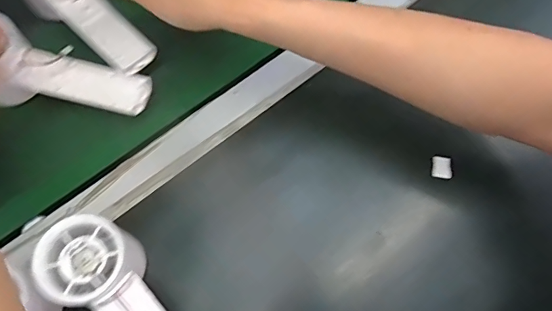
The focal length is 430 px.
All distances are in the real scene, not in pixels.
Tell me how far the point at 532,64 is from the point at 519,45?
0.59 inches

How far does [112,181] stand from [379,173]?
0.259 meters

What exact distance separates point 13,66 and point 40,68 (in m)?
0.020

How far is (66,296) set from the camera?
0.938ft

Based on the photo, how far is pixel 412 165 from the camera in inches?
17.26

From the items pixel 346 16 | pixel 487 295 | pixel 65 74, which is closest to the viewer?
pixel 346 16

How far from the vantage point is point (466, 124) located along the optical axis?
0.993ft

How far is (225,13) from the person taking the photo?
1.002 ft

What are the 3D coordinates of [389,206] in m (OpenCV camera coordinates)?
(0.123, 0.056, 0.457)

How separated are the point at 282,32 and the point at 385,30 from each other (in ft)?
0.228

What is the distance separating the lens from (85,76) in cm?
38.2

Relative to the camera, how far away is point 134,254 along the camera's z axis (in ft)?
1.097

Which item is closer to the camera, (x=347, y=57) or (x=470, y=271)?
(x=347, y=57)

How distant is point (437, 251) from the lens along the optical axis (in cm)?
45.1

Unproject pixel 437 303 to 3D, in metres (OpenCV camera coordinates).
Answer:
(0.178, 0.162, 0.454)

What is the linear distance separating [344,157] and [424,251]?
0.135 meters

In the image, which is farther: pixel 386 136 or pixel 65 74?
pixel 386 136

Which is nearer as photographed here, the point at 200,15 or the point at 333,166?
the point at 200,15

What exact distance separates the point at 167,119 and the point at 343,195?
197 millimetres

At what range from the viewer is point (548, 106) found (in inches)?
10.47

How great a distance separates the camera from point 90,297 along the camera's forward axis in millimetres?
286

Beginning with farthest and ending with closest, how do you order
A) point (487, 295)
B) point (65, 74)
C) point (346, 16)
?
point (487, 295)
point (65, 74)
point (346, 16)

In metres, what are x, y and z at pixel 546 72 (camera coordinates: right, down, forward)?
(0.166, -0.051, 0.259)
